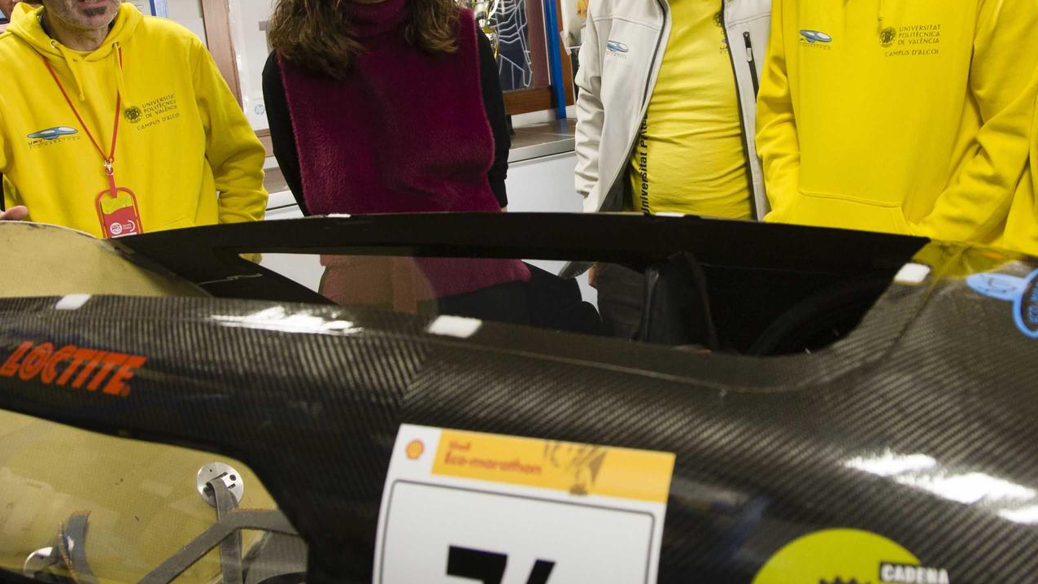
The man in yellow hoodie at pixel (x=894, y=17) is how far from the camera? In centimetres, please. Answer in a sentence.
The camera sees the man in yellow hoodie at pixel (x=894, y=17) at a depth of 215.3 cm.
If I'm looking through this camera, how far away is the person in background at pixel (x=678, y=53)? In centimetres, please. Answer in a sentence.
The distance from the camera to the person in background at pixel (x=678, y=53) is 251.4 cm.
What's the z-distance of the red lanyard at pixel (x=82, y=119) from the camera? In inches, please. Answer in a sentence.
The camera sees the red lanyard at pixel (x=82, y=119) at a depth of 86.3 in.
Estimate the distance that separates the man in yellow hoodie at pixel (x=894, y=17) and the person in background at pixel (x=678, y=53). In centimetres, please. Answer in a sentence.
In the real scene, the man in yellow hoodie at pixel (x=894, y=17) and the person in background at pixel (x=678, y=53) are separated by 47.6 cm, point to point.
